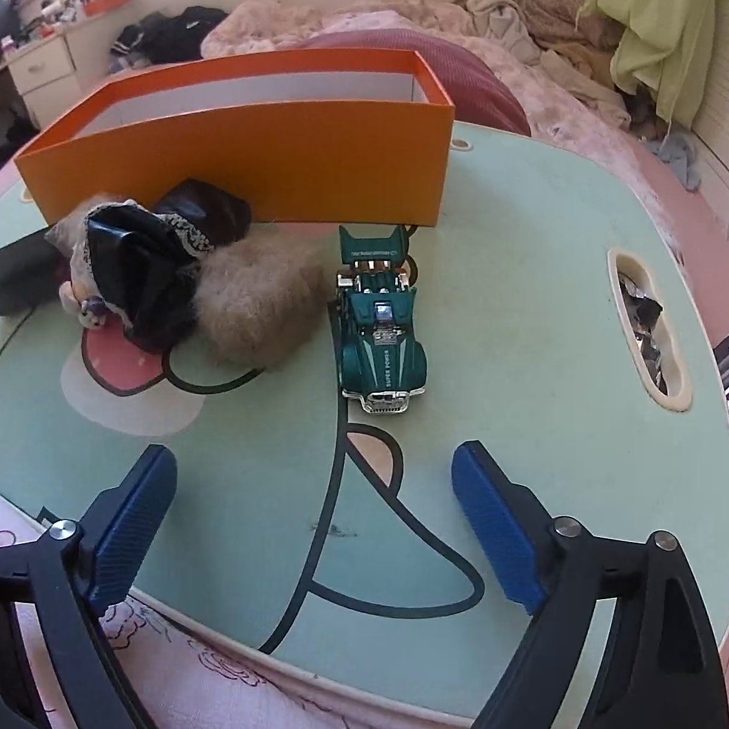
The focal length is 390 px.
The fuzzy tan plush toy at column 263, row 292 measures 0.05 m across.
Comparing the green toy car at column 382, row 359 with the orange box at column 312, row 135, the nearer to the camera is the green toy car.
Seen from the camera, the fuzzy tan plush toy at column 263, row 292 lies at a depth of 0.14 m.
